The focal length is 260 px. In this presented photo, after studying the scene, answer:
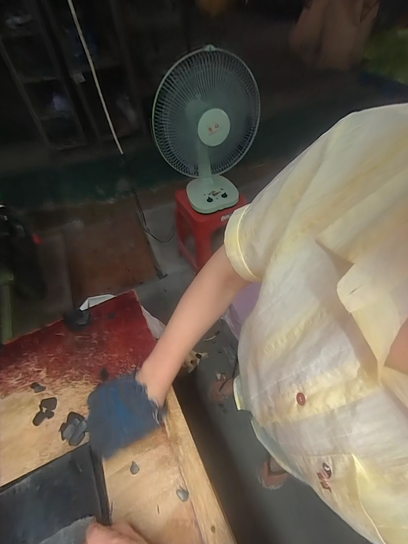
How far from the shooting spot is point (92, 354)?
485mm

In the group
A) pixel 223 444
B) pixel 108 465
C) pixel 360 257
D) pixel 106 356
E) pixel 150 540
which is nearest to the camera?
pixel 360 257

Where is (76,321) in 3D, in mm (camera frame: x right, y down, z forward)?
(-259, 101, 521)

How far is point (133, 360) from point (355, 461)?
0.368 meters

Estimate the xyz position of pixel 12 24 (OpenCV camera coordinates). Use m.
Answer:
(-1.092, -1.412, 1.461)

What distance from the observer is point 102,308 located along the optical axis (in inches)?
21.37

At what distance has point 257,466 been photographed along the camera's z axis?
103.4 centimetres

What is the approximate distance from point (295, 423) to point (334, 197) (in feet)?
0.728

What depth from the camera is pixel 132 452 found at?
1.282ft

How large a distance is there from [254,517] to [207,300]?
0.978 meters

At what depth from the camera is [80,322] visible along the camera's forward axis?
1.707 ft

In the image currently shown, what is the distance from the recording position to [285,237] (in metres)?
0.239

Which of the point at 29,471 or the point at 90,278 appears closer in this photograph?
the point at 29,471

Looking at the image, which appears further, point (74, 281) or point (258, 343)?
point (74, 281)

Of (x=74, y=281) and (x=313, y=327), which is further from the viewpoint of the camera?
(x=74, y=281)

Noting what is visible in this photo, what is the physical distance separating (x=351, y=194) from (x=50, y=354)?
1.786 feet

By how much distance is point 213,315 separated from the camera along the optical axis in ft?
1.298

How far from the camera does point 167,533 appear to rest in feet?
1.113

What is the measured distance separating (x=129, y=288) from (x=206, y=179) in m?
0.832

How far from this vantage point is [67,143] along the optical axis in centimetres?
207.6

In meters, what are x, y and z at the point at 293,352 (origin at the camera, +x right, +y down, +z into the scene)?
(0.090, 0.080, 0.257)

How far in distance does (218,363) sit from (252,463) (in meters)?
0.421

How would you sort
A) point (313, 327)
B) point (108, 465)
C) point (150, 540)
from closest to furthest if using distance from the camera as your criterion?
point (313, 327)
point (150, 540)
point (108, 465)
